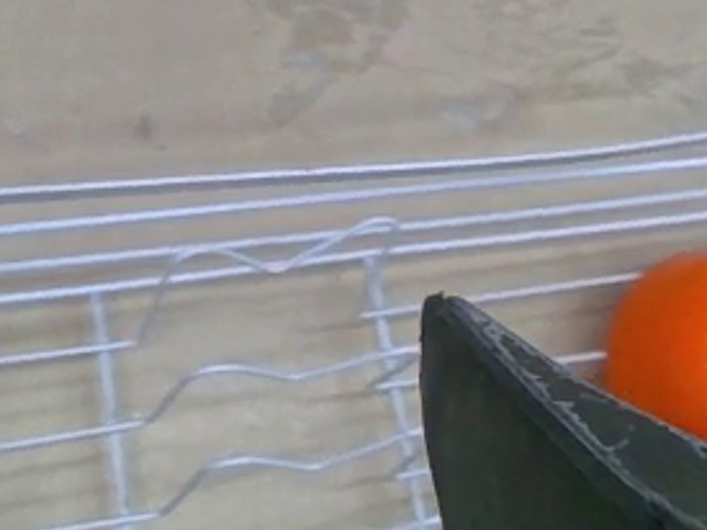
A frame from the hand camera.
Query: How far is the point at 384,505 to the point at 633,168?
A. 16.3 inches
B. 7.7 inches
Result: B
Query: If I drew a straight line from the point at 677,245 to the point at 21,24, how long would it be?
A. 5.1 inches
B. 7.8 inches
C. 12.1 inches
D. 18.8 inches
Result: C
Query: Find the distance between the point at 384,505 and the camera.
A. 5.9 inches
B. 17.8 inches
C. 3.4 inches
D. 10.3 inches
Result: B
